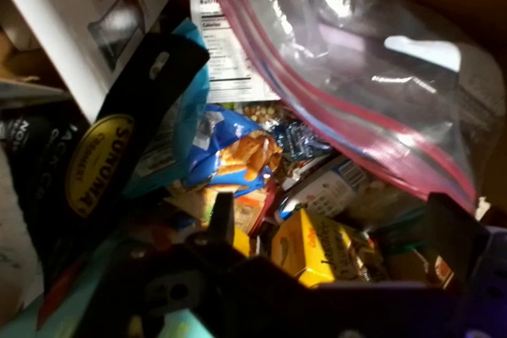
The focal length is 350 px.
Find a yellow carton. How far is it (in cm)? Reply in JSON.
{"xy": [301, 251], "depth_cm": 39.8}
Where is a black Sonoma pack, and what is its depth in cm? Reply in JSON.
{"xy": [103, 159], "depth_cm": 29.5}
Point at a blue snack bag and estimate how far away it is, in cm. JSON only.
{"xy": [204, 150], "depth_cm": 36.8}
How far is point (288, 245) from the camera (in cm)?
43.1
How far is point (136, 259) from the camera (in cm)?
10.3
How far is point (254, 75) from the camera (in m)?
0.386
